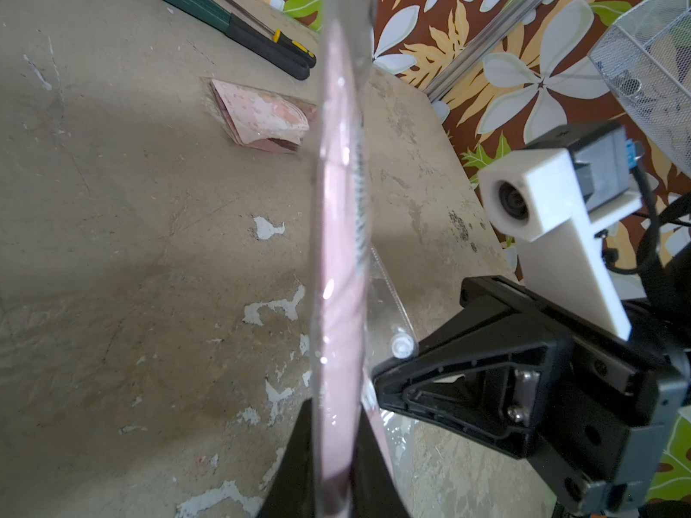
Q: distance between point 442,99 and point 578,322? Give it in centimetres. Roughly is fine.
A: About 77cm apart.
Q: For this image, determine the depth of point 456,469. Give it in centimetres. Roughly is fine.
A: 29cm, roughly.
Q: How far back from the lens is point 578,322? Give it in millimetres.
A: Estimated at 142mm.
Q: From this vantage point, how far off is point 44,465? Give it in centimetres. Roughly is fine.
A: Depth: 13cm.
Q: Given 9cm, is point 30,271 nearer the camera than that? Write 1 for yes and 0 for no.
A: 0
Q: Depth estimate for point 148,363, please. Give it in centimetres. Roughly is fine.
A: Maybe 16cm.
